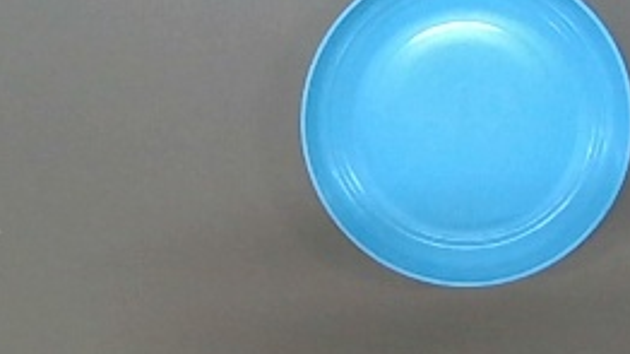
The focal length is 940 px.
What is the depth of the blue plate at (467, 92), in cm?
56.4
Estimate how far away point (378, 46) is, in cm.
56.7
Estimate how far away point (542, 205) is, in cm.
57.2
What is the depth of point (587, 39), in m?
0.553
